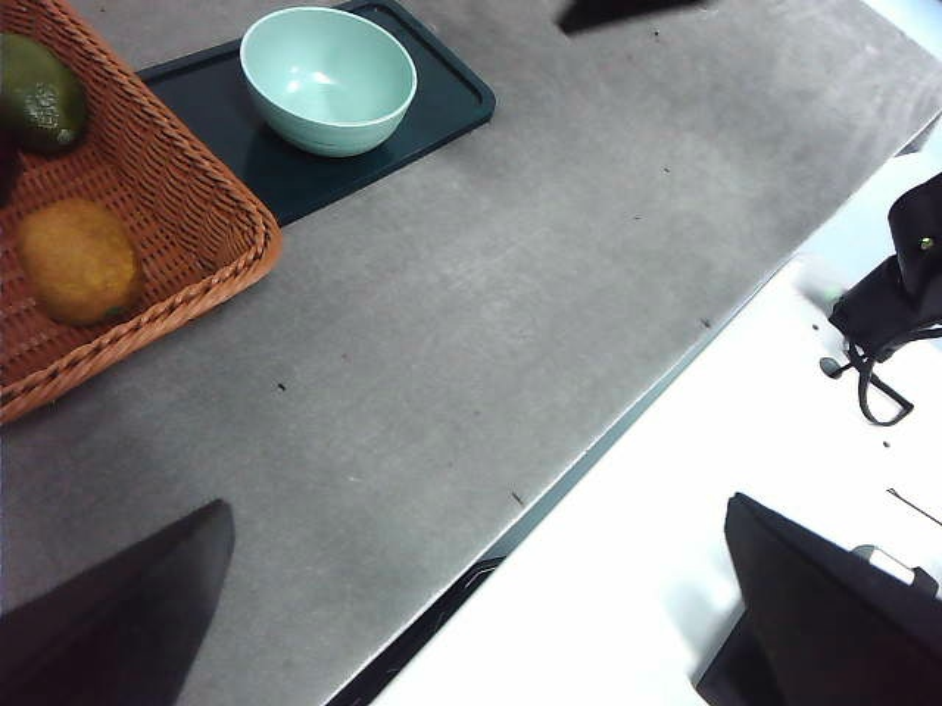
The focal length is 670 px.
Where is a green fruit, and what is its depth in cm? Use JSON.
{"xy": [37, 91], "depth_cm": 39.1}
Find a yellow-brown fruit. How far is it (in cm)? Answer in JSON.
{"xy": [78, 264], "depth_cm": 35.0}
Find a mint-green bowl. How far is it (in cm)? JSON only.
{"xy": [327, 77], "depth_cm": 52.4}
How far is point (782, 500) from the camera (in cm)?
45.5
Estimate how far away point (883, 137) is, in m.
0.723
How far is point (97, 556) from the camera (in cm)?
33.5
